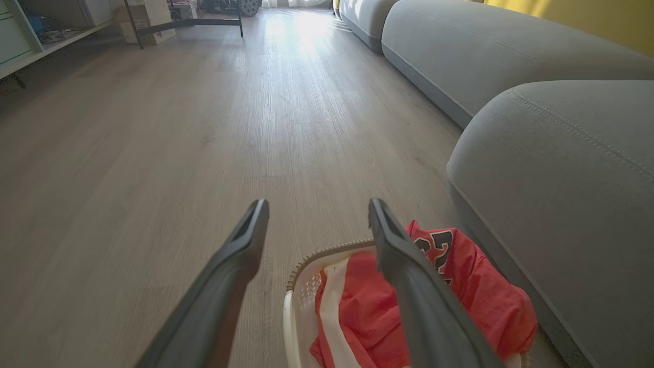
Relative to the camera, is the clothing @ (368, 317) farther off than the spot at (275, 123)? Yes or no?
No

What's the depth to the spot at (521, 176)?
41.6 centimeters

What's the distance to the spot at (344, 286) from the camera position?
38.2 centimeters

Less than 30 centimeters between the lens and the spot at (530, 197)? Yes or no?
No

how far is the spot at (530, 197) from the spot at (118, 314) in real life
76.2 centimeters

